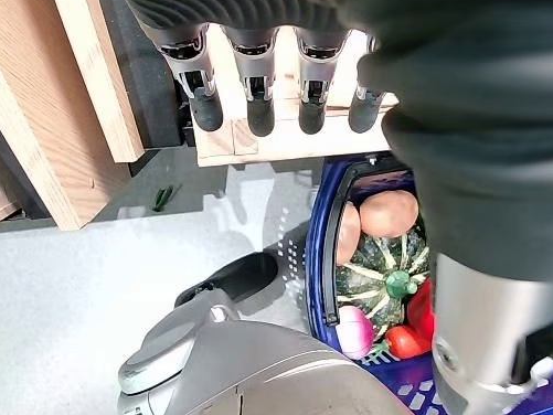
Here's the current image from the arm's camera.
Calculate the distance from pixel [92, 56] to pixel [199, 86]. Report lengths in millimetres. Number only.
108
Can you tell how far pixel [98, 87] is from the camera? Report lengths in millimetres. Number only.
221
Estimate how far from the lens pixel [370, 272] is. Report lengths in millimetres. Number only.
512
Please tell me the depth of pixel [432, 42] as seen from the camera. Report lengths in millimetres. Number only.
45
